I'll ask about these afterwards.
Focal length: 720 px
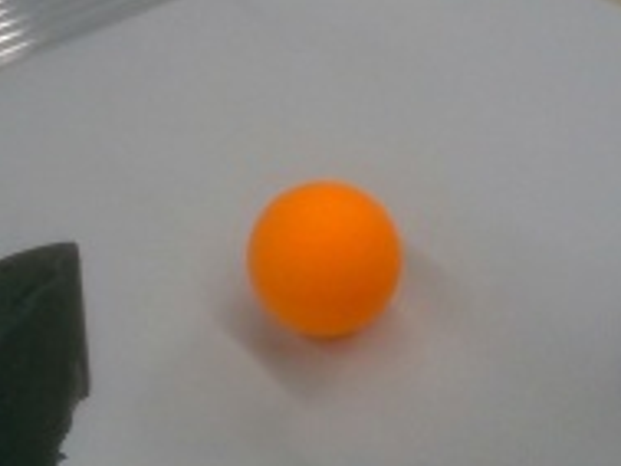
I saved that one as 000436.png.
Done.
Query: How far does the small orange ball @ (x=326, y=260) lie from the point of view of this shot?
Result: 6.9 in
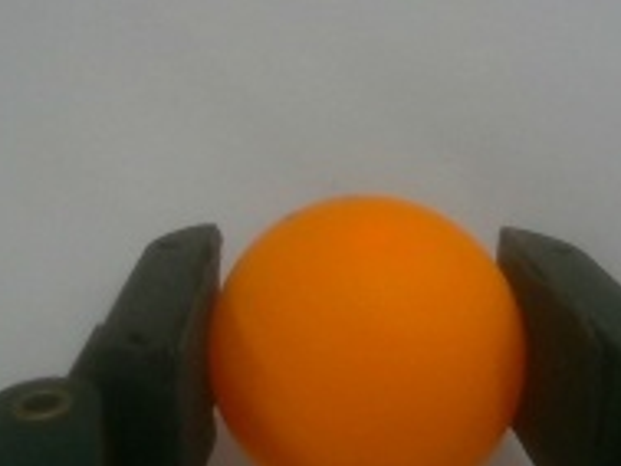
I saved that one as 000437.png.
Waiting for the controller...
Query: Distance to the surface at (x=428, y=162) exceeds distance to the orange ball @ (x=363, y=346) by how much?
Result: 3.0 in
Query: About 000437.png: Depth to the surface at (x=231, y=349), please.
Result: 3.1 in
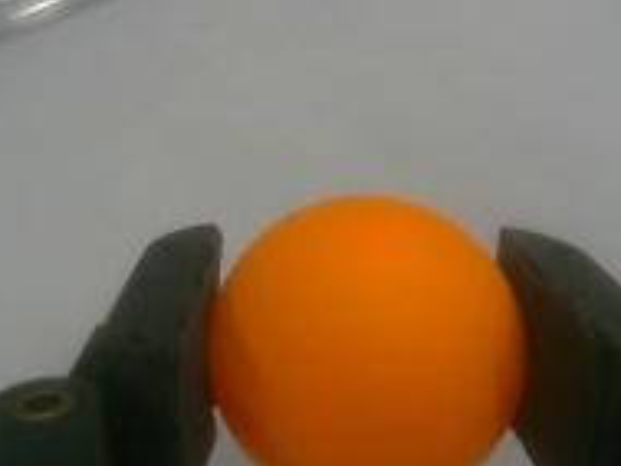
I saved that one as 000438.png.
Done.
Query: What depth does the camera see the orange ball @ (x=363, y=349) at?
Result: 2.7 in
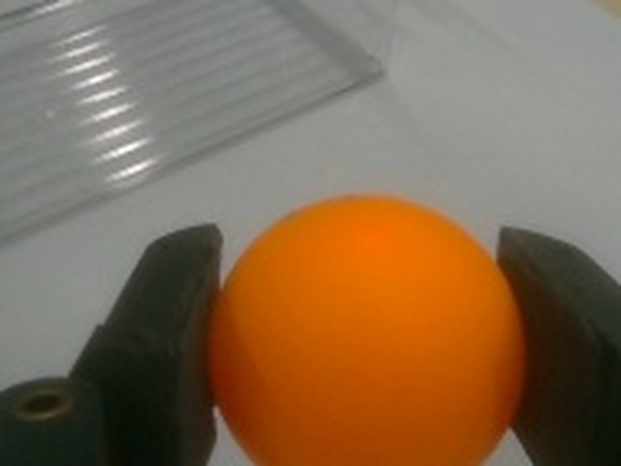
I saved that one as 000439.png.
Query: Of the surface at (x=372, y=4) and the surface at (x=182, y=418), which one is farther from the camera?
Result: the surface at (x=372, y=4)
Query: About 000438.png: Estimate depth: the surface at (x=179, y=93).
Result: 8.0 in
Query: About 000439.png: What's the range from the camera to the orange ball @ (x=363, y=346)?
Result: 2.7 in
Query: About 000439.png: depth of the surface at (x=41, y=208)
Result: 8.9 in
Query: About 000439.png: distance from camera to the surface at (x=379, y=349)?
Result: 2.7 in
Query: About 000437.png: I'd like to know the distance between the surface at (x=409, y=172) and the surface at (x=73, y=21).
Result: 3.4 in
